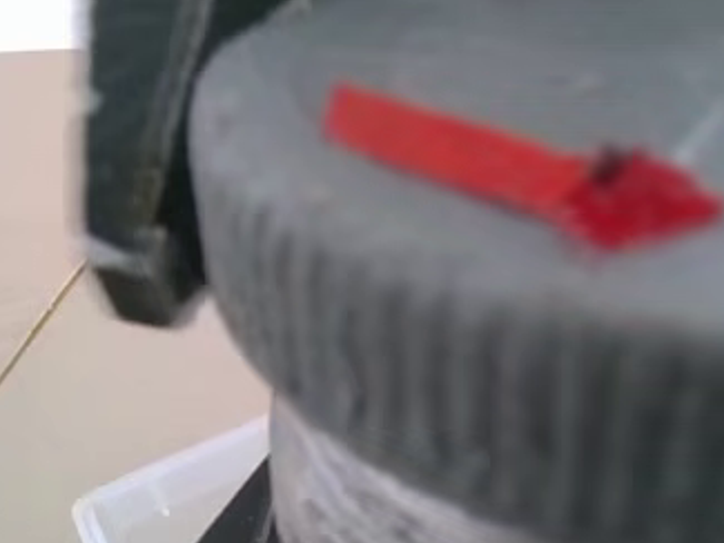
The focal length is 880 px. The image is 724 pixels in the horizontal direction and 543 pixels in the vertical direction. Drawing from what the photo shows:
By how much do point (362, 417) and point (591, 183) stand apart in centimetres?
2.0

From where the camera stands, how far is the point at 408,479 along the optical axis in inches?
2.14

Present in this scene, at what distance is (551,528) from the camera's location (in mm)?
50

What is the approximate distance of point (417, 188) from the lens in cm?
5.2

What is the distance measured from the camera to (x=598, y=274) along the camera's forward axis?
45 mm

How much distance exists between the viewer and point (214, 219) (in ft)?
0.194

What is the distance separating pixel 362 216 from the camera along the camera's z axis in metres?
0.051

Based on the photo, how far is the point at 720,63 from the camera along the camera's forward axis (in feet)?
0.199

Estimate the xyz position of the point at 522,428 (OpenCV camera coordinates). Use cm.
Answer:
(0.9, 0.9, 4.7)

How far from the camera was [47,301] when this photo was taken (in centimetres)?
44.4

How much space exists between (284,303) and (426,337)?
0.010 meters

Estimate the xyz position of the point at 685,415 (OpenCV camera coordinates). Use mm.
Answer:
(17, 7, 43)

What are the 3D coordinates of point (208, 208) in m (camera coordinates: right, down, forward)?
(-0.010, -0.004, 0.060)

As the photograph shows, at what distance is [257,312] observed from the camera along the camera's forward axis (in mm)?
57
